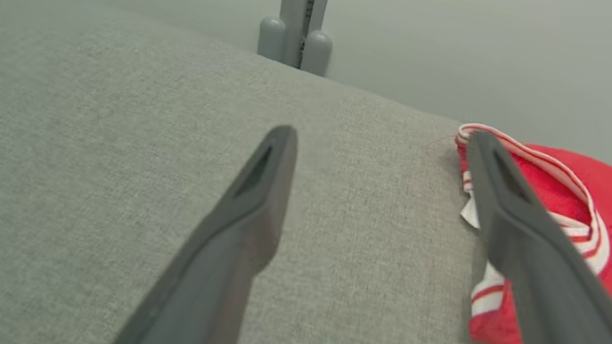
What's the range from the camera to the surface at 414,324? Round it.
approximately 22 centimeters

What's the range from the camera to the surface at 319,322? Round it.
approximately 21 centimeters

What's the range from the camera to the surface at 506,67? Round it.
approximately 55 centimeters

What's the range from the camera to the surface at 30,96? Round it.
approximately 28 centimeters

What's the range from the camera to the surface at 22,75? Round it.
approximately 30 centimeters

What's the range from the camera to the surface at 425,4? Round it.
approximately 53 centimeters

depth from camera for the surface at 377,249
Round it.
approximately 25 centimeters

